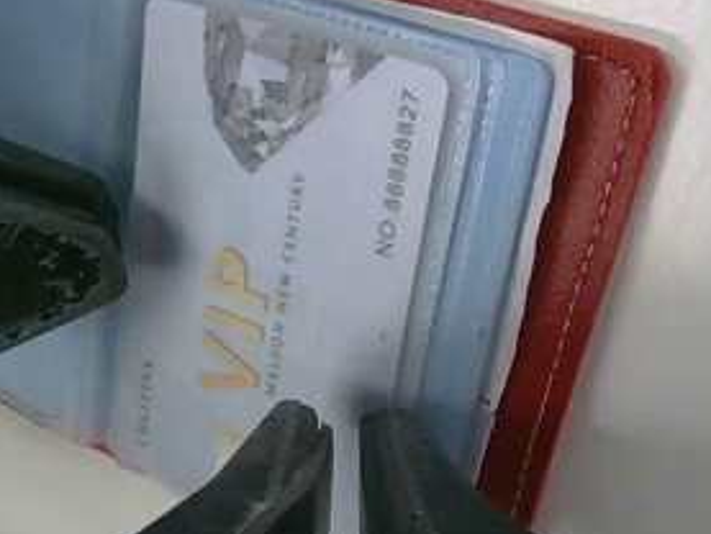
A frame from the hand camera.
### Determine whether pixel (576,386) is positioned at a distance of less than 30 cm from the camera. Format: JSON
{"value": true}

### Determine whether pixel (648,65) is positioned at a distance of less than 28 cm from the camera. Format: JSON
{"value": true}

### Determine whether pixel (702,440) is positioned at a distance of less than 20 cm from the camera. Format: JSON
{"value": true}

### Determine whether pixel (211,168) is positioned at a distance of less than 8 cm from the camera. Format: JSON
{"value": false}

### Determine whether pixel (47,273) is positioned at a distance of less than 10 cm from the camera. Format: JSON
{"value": false}

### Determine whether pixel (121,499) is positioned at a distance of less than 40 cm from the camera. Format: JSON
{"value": true}

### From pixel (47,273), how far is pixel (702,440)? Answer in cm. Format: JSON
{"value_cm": 10.0}

